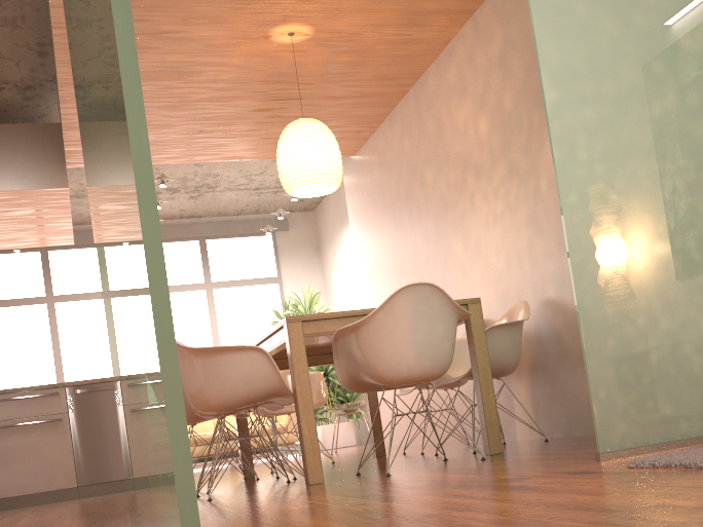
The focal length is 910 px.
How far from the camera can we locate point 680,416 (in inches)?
126

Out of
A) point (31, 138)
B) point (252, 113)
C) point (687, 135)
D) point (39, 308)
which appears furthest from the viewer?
point (39, 308)

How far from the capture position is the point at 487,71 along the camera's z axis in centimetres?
598

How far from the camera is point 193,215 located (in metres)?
12.7

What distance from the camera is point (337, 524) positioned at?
7.61 ft

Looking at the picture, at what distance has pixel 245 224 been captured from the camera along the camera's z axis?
13.0 metres

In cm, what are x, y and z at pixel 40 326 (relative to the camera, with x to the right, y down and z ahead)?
(-401, 83, 1199)

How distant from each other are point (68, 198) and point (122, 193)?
7.88m

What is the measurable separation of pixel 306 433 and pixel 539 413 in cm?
193

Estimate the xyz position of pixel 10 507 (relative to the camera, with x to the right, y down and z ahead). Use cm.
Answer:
(-254, 182, 677)

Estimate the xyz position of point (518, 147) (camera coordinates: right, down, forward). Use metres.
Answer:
(1.03, -0.71, 5.64)

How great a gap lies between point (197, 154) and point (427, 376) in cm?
454

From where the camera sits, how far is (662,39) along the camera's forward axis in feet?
11.5

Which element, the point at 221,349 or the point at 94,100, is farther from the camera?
the point at 221,349

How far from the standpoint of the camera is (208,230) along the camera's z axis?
12804 mm

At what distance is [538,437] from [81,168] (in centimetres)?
642

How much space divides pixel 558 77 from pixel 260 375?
1.99 metres

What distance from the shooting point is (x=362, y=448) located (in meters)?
9.49

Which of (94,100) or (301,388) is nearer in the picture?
(94,100)

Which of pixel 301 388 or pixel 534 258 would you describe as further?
pixel 534 258

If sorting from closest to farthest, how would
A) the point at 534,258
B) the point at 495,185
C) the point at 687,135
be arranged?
the point at 687,135 → the point at 534,258 → the point at 495,185

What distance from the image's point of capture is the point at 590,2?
344 centimetres

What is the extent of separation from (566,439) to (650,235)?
2.02 metres
